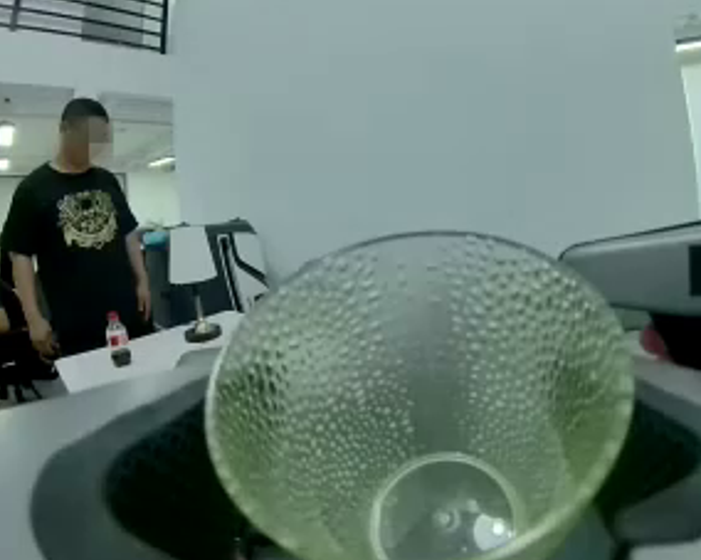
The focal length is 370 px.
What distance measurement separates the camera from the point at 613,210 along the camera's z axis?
4.175 ft

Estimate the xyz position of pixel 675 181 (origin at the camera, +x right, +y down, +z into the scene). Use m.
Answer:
(1.243, -0.311, 1.078)

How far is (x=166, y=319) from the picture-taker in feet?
7.48

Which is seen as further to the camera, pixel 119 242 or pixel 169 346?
pixel 119 242

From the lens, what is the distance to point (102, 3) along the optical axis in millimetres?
2806

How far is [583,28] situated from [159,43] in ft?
13.60

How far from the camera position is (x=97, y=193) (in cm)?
131.8

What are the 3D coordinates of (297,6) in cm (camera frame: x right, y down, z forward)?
(-42.4, -180.6, 207.2)

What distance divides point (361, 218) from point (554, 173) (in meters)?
1.10

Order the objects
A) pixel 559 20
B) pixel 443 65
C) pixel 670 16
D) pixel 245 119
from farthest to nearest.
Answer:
pixel 245 119 > pixel 443 65 > pixel 559 20 > pixel 670 16

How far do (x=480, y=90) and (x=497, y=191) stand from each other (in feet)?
1.61

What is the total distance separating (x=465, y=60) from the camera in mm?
1484

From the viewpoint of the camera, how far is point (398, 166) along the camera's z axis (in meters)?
1.89

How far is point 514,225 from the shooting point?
1577 millimetres

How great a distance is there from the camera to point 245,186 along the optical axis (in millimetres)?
2761

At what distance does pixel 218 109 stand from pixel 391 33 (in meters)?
1.75

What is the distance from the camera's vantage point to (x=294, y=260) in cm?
257.6

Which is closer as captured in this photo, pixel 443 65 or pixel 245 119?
pixel 443 65

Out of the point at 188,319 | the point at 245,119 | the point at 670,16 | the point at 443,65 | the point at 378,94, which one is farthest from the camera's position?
the point at 245,119

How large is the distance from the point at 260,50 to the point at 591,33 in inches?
88.17

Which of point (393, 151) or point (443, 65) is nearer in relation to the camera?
point (443, 65)

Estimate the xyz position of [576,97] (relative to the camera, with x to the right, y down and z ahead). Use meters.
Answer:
(0.932, -0.719, 1.225)

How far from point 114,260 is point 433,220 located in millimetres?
1451
